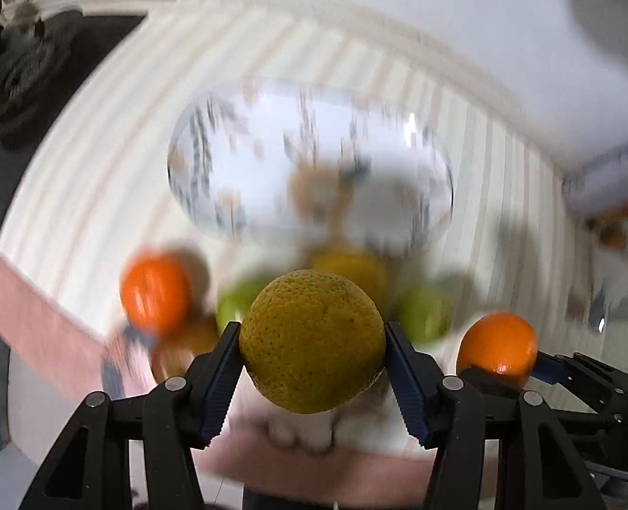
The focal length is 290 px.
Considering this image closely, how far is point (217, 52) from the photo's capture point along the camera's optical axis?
0.28 m

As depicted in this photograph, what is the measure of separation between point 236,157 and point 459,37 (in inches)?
13.11

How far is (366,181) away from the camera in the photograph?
27.8 cm

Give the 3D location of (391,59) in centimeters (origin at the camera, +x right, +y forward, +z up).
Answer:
(10.9, 32.8, 27.3)

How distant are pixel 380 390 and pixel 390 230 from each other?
15.5 centimetres

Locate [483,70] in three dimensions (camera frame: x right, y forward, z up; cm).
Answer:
(24.4, 29.9, 26.3)

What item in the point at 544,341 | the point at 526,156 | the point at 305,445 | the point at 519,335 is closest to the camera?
the point at 519,335

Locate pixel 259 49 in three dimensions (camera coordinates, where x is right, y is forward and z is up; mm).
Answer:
(-68, 294, 260)

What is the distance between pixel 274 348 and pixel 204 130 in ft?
0.79

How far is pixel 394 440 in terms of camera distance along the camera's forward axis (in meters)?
0.25

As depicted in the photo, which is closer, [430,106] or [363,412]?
[363,412]

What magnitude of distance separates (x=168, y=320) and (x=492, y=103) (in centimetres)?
49.3

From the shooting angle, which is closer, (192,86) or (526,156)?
(192,86)

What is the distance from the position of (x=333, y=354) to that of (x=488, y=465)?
0.38 meters

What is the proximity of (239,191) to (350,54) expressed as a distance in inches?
9.74

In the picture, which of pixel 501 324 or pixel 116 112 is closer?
pixel 501 324

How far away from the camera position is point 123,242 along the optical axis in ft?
0.77

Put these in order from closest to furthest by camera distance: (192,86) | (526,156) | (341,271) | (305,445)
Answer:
1. (341,271)
2. (305,445)
3. (192,86)
4. (526,156)

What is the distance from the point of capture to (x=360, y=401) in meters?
0.25

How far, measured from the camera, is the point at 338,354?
3.71 inches

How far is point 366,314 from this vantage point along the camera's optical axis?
10.4cm

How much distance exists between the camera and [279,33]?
0.997ft

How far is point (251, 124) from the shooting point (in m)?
0.27
